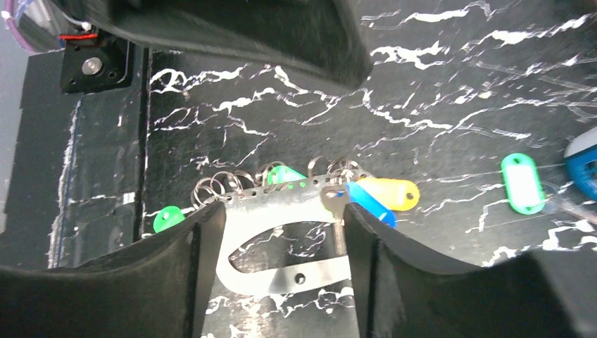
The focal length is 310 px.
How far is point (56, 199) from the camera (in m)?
0.27
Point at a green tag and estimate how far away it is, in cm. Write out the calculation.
Pixel: (519, 168)
Edges: (516, 153), (529, 214)
Apparent size = √((529 - 516)² + (214 - 153)²) = 62 px
Actual size ≈ 4.9 cm
Depth = focal length × actual size / apparent size = 310 × 4.9 / 62 = 24.5 cm
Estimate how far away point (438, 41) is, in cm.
28.5
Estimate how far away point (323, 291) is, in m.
0.23
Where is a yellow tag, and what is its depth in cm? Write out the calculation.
Pixel: (394, 193)
Edges: (368, 193), (419, 196)
Apparent size = √((419 - 368)² + (196 - 193)²) = 51 px
Actual size ≈ 3.9 cm
Depth = focal length × actual size / apparent size = 310 × 3.9 / 51 = 23.7 cm
